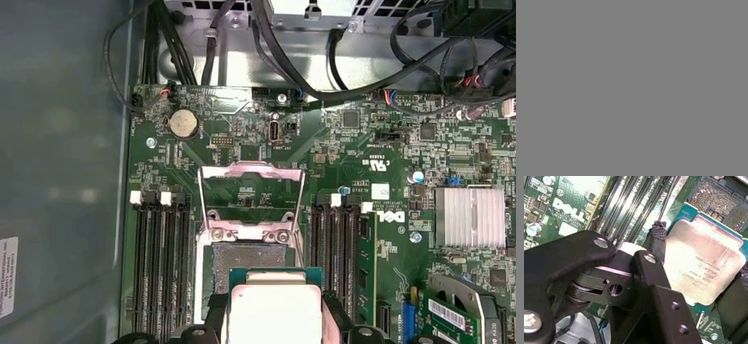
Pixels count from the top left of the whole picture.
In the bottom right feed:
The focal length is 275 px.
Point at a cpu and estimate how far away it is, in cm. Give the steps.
Position in the image: (706, 269)
Opposite edges: (665, 239), (732, 279)
Span in pixels = sqrt((732 - 665)^2 + (279 - 239)^2) = 78 px
Physical span: about 4.2 cm
Depth = focal length * physical span / span in pixels = 275 * 4.2 / 78 = 14.8 cm
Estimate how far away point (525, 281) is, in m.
0.070
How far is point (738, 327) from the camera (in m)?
0.131
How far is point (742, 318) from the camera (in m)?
0.130
